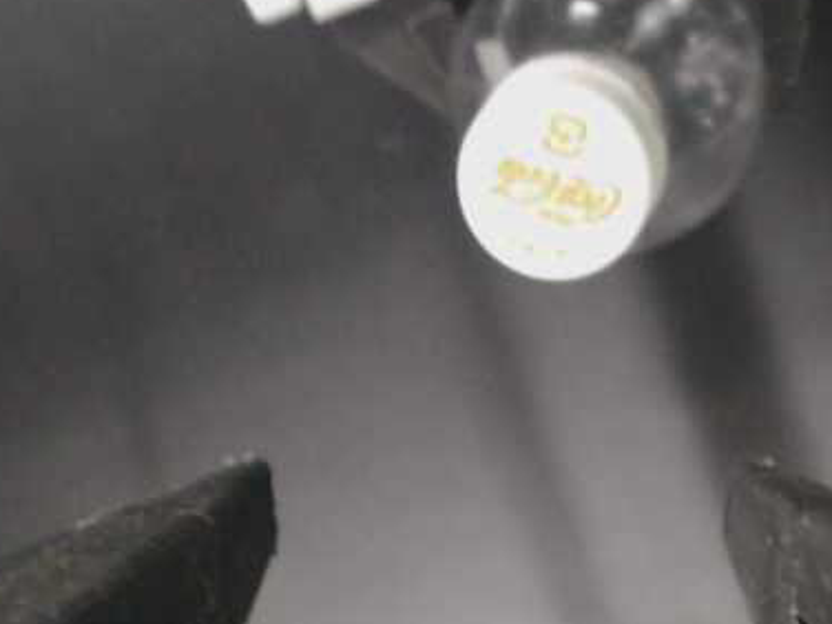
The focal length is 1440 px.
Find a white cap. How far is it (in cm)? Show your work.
Position in the image: (565, 156)
Edges: (511, 268), (615, 60)
Size in pixels = √((615 − 511)² + (268 − 60)²) = 233 px
Real size ≈ 4.0 cm
Depth = focal length × real size / size in pixels = 1440 × 4.0 / 233 = 24.7 cm
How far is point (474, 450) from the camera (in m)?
0.465
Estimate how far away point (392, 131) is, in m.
0.428
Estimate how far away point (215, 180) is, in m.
0.446
